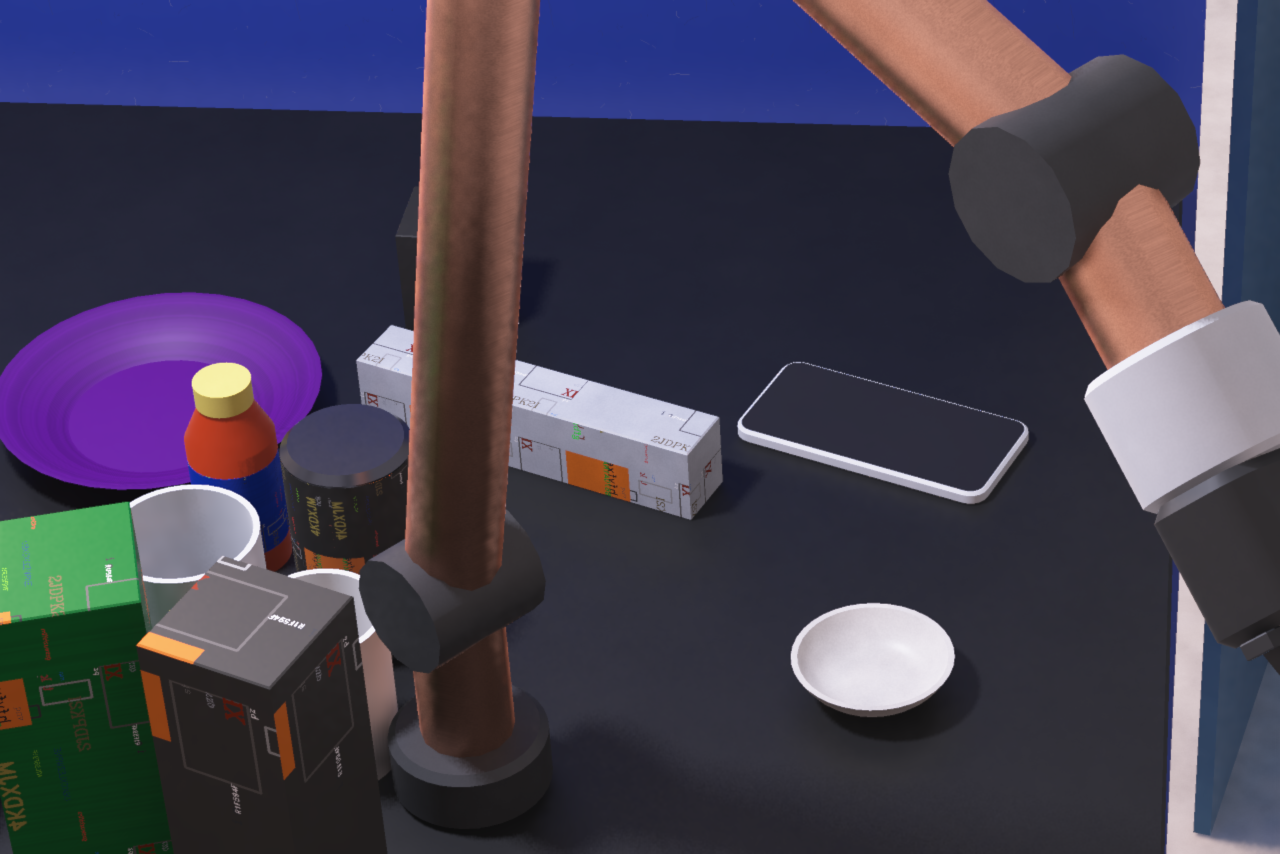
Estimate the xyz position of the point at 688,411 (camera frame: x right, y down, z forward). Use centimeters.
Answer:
(2.6, -0.8, 190.4)

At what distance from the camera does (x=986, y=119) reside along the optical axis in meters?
1.240

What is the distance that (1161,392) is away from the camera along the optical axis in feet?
3.969

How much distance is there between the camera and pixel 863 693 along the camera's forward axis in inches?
70.02

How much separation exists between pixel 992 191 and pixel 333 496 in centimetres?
58.9

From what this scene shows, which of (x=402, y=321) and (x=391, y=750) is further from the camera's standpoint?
(x=402, y=321)

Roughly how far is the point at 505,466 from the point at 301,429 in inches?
7.99

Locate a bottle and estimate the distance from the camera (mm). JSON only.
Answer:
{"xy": [239, 452], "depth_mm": 1835}

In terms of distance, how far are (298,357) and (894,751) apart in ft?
1.477

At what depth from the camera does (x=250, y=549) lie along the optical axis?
67.63 inches

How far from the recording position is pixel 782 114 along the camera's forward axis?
7.399 feet

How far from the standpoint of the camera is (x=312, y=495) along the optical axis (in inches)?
69.12

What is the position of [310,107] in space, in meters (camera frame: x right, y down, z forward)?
(-0.210, -0.204, 2.300)

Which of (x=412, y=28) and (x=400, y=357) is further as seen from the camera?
(x=412, y=28)

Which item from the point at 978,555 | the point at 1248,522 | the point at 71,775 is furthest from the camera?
the point at 978,555

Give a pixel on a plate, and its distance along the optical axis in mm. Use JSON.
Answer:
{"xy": [137, 388], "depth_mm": 2016}

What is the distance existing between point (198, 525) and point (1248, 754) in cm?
141.0

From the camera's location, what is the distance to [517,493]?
6.326ft

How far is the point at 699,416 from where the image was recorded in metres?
1.900
